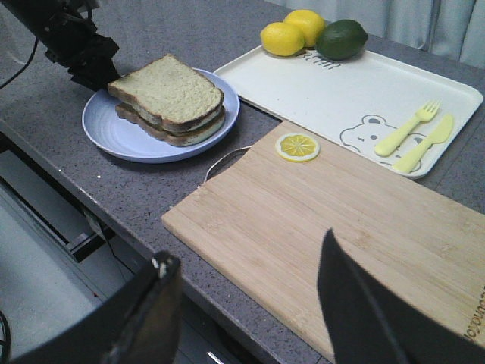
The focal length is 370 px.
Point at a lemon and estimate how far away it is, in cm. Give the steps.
Location: (282, 38)
Edges: (261, 39), (304, 39)
Span in the image = 304 - 261 = 43 px
Physical span ≈ 7.8 cm
Depth = focal length · physical span / span in the image = 370 · 7.8 / 43 = 67.1 cm
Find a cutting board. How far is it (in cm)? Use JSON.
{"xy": [258, 220], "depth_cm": 41.4}
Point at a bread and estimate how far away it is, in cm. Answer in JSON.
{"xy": [176, 98], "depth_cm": 51.7}
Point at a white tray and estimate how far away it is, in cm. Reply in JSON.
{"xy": [352, 101], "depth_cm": 59.7}
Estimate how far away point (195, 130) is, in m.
0.51
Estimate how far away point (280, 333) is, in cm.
34.2
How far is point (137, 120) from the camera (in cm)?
54.6
